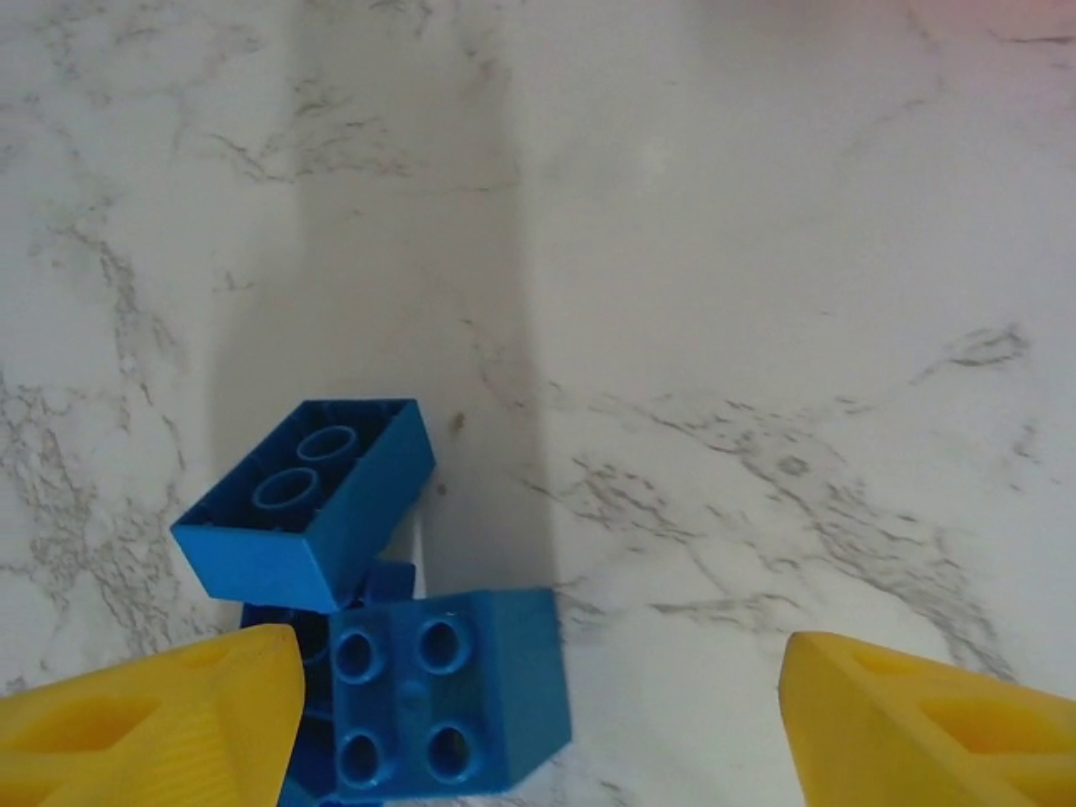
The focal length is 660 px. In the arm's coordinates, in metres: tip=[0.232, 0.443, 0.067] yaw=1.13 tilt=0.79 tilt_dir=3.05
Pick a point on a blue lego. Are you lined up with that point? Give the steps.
Blue lego: pixel (286, 533)
Spot straight below the gripper: (622, 647)
Error right in the picture ≈ -0.048 m
Error up in the picture ≈ 0.020 m
Picture right, in the arm's axes = (cos(yaw), sin(yaw)) = (cos(1.13), sin(1.13)) = (0.427, 0.904)
Picture up, in the arm's axes = (-sin(yaw), cos(yaw)) = (-0.904, 0.427)
Move = error right × picture right + error up × picture up = -0.048 × (0.427, 0.904) + 0.020 × (-0.904, 0.427) = (-0.039, -0.035) m
New position = tip + move = (0.232, 0.443) + (-0.039, -0.035) = (0.193, 0.408) m
Length of the move = √((-0.039)² + (-0.035)²) = 0.052 m
Lined up (within 0.02 m)? 0.052 ≥ 0.02, so no
